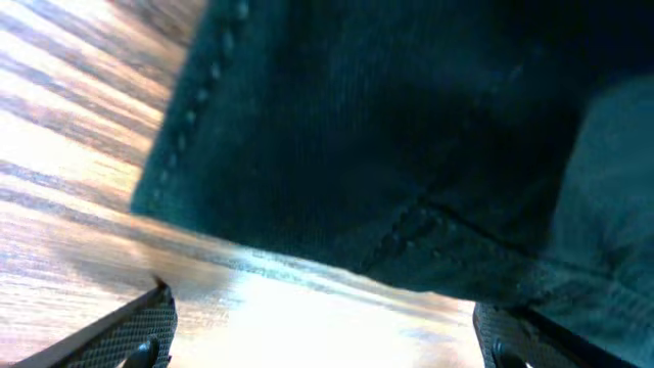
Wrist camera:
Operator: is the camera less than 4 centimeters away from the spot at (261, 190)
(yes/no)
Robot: No
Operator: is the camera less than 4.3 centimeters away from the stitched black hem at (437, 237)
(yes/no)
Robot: No
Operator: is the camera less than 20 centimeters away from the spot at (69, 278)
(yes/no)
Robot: Yes
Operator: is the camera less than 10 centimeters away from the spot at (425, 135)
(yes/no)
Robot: Yes
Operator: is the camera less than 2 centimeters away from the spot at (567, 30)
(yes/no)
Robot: No
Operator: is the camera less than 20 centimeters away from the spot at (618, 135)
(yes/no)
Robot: Yes
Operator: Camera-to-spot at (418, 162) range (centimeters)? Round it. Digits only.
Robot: 6
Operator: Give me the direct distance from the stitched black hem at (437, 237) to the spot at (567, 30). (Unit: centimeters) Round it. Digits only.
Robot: 5
